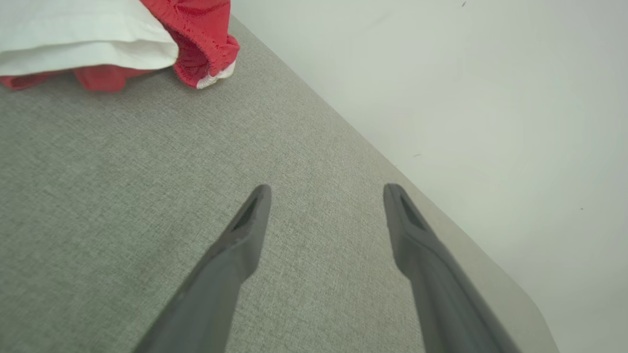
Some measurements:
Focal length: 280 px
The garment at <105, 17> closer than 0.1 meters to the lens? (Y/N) N
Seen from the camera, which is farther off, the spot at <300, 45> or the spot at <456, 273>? the spot at <300, 45>
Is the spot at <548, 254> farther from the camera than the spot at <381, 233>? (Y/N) Y
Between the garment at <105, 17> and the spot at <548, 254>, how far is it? 1.009 meters
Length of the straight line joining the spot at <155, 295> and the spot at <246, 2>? 0.572 meters
